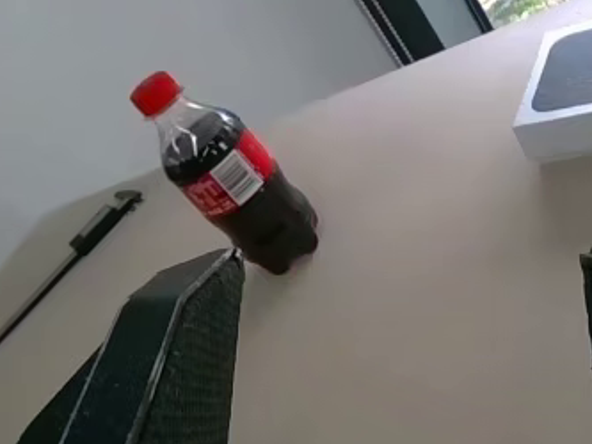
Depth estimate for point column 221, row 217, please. 43.5 cm.
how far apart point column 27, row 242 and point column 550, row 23 64.5 cm.
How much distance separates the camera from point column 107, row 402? 6.4 cm.
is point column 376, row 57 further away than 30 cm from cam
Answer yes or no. Yes.
